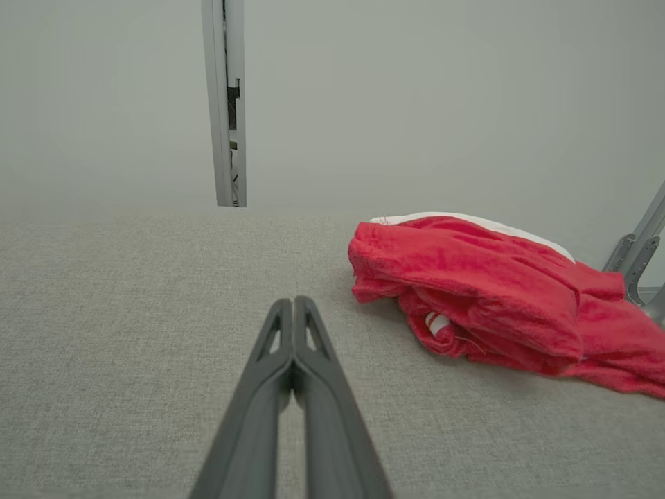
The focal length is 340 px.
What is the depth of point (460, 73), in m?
0.655
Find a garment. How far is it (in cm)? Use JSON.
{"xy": [510, 299], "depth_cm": 20.0}
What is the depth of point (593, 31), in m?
0.611
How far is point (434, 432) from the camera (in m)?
0.199
